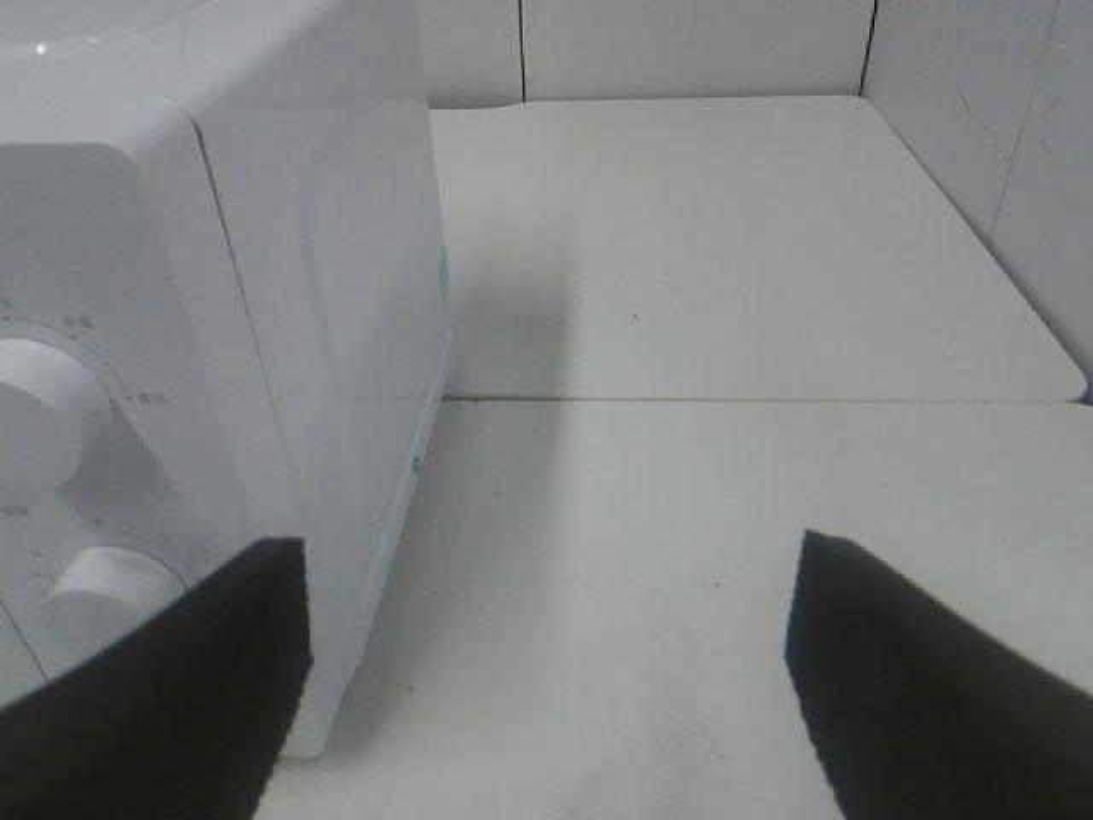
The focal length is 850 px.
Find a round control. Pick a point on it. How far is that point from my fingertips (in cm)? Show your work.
Where the fingertips would meet: at (548, 596), depth ≈ 12.0 cm
Round control: at (55, 405), depth ≈ 21.6 cm
Forward = object depth - fingertip depth = 21.6 - 12.0 = 9.6 cm
Right of the fingertips ≈ -12.3 cm
Down from the fingertips ≈ -2.4 cm
Straight-line distance = √(forward² + right² + down²) = √(9.6² + (-12.3)² + (-2.4)²) = 15.8 cm
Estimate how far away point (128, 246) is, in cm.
20.8
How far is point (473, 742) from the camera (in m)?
0.35
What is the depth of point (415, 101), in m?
0.46
